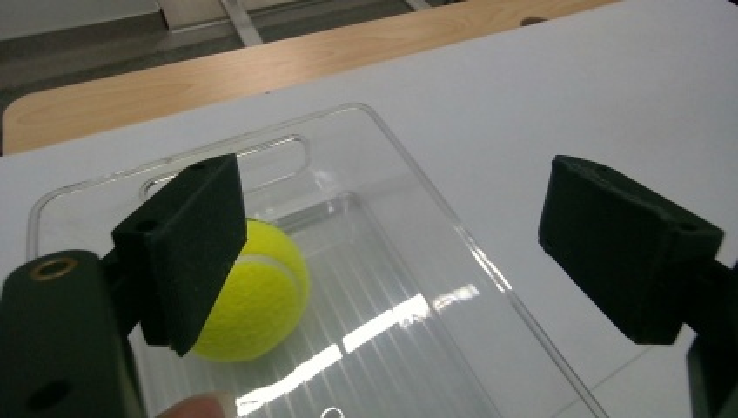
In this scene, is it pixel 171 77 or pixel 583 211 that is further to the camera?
pixel 171 77

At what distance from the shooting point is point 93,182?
0.165 meters

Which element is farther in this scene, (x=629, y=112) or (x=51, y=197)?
(x=629, y=112)

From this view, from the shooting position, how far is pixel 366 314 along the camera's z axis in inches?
8.38

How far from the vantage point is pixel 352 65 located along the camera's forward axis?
38.3 cm

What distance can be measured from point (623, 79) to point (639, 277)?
38.6cm

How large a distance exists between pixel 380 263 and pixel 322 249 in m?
0.037

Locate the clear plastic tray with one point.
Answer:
(453, 253)

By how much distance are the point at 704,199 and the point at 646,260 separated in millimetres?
295

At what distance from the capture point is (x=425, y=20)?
0.446 m

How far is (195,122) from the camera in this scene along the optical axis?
0.293 meters

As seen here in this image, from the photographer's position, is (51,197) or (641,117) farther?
(641,117)

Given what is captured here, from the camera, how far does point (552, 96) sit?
343mm

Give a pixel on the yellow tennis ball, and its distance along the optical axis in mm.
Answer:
(251,302), 153 mm

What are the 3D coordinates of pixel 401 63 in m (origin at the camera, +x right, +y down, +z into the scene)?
(0.032, -0.137, 0.357)

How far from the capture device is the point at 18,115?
12.46 inches

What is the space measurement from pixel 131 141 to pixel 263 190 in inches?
4.69

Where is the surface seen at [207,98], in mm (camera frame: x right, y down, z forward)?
(-145, -100, 341)

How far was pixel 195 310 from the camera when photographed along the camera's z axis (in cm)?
7.7
